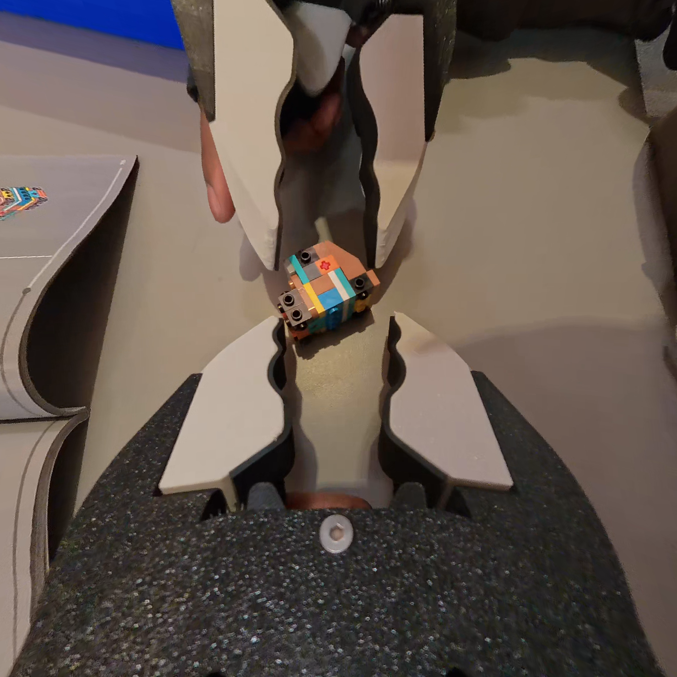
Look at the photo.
Question: Camera distance of point column 645, row 66? Report lengths in mm.
Answer: 223 mm

Question: In terms of distance from the camera, by what margin does point column 482, row 33 exceed point column 443, row 670? Report lengths in mm.
Answer: 173 mm

Question: How far from point column 482, row 33 is point column 443, row 670? Report lengths in mm.
Answer: 332 mm

Question: Which lies at the greater depth: point column 639, row 179 or point column 418, row 22?
Answer: point column 639, row 179

